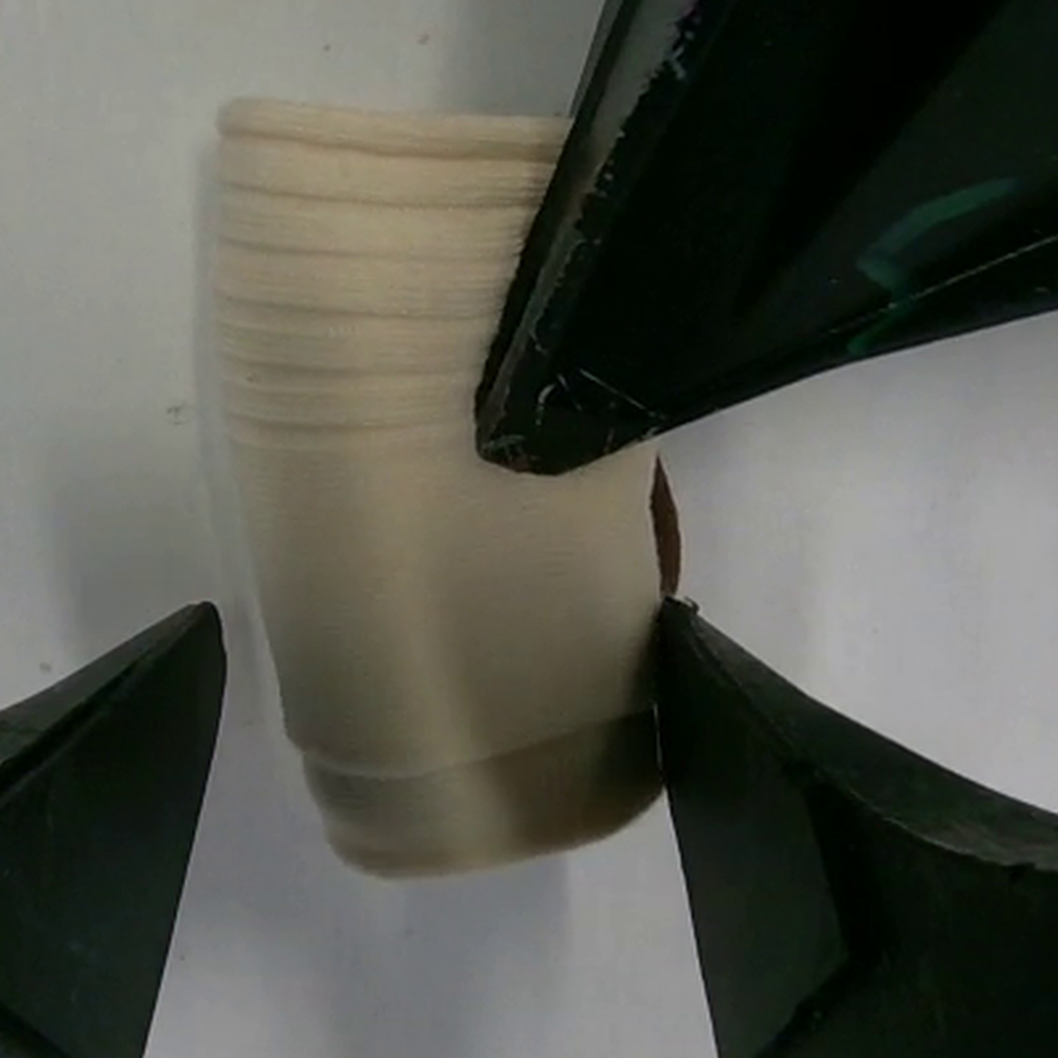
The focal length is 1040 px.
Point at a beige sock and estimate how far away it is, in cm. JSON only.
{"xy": [397, 534], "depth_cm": 12.8}
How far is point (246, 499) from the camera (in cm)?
13.3
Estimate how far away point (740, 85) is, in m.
0.09
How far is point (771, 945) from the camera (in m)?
0.09
